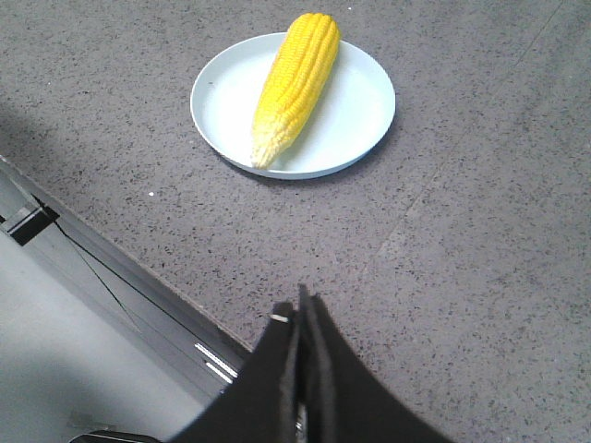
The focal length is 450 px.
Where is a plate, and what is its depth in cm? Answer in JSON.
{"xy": [352, 115], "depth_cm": 42.0}
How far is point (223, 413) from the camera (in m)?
0.068
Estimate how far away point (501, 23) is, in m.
0.506
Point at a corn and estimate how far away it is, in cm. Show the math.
Pixel: (302, 65)
Edge pixels: (265, 80), (316, 101)
Span in pixels = √((316 − 265)² + (101 − 80)²) = 55 px
True span ≈ 4.6 cm
Distance = focal length × true span ÷ span in pixels = 450 × 4.6 ÷ 55 = 37.6 cm
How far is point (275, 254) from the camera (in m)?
0.342
